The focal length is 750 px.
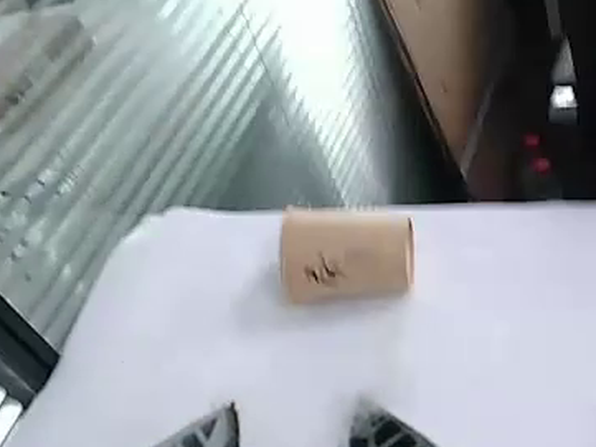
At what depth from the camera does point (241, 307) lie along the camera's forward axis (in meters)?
0.51

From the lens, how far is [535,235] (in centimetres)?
48.8

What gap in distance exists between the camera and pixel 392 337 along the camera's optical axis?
0.47 metres

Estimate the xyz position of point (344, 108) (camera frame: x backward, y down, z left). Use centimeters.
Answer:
(-100.8, -15.2, -6.1)

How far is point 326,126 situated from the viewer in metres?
0.97

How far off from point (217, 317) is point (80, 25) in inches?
11.14

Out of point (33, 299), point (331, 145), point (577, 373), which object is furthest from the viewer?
point (331, 145)

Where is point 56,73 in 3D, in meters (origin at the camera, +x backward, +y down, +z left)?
(-0.606, -0.120, 0.194)

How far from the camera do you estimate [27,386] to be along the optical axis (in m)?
0.54

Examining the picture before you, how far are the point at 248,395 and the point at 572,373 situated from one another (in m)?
0.19

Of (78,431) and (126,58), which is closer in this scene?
(78,431)

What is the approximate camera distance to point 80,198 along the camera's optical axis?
625 mm

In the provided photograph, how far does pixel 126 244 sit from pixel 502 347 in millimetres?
295

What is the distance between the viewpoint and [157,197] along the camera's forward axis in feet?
2.33

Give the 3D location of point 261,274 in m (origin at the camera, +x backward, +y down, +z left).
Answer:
(-0.527, 0.036, 0.026)

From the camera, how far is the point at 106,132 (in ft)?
2.15

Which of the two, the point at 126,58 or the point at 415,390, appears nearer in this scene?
the point at 415,390

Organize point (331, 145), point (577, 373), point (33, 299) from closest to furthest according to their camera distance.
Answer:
1. point (577, 373)
2. point (33, 299)
3. point (331, 145)

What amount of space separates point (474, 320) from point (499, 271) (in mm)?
38

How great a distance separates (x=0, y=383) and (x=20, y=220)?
0.413ft

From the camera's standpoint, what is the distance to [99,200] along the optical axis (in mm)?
643

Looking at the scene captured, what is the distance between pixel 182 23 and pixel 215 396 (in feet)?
1.32
